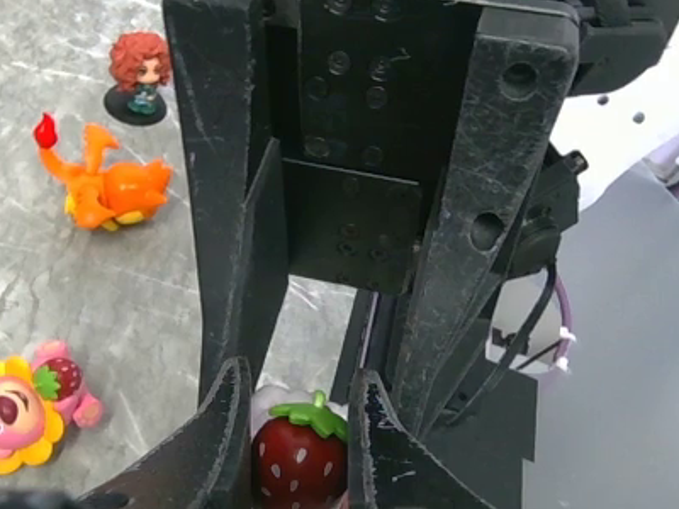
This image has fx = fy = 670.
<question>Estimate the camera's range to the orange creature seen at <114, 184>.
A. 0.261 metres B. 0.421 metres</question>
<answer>B</answer>
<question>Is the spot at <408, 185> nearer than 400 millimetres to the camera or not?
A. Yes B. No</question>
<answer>A</answer>
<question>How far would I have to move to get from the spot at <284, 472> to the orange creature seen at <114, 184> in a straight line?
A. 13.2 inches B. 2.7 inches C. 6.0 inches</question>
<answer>A</answer>
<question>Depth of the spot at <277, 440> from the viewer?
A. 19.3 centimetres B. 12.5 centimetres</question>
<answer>B</answer>
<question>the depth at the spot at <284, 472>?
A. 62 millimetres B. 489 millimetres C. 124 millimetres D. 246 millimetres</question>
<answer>C</answer>
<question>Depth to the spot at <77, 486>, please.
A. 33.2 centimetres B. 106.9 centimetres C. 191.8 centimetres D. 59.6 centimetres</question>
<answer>A</answer>
